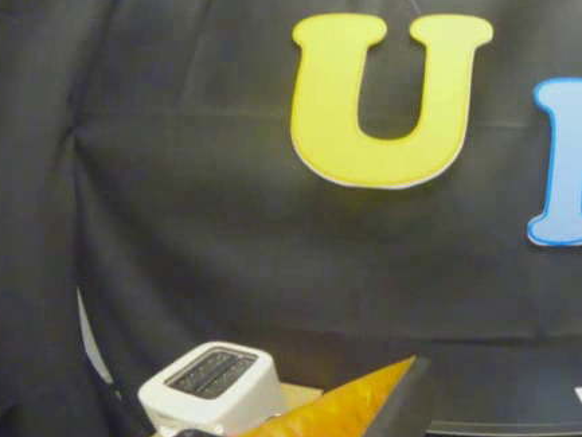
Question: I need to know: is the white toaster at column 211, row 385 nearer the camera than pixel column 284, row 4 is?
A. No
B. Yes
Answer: B.

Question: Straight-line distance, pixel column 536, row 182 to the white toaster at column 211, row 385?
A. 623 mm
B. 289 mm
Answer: A.

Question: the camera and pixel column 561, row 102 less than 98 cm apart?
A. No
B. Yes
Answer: B.

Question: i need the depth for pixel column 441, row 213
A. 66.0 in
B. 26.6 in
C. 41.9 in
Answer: B.

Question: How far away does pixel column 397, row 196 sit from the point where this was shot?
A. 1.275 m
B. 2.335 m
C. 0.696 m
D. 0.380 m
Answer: C.

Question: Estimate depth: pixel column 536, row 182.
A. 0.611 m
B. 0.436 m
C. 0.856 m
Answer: A.

